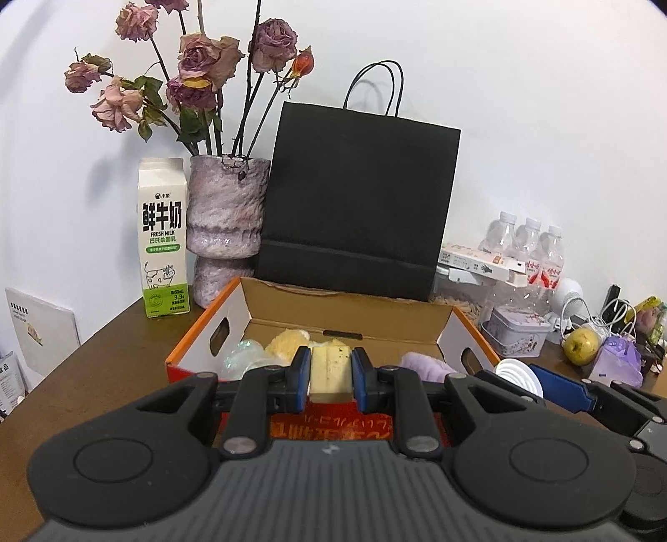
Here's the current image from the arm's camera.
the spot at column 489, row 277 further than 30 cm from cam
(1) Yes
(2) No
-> 1
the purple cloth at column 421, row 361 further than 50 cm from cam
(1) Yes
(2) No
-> 2
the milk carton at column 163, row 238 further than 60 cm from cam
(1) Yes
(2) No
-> 2
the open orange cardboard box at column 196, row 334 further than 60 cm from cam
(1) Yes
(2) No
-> 2
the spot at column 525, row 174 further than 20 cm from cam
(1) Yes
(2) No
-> 1
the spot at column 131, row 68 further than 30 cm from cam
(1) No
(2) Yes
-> 2
